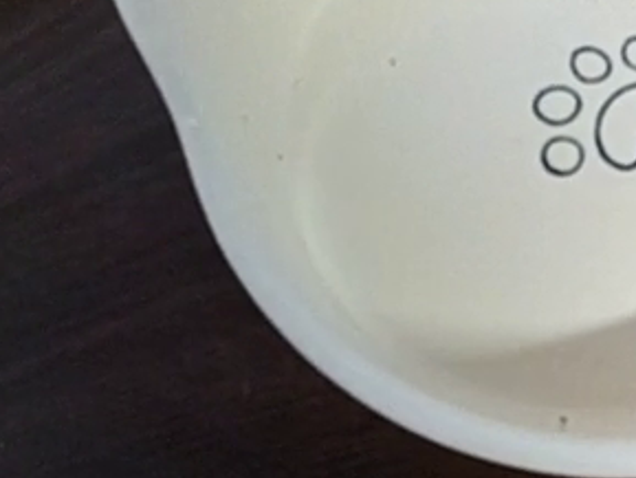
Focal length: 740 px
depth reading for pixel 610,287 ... 11.1 cm
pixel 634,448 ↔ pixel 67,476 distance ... 11.0 cm
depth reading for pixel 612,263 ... 11.2 cm
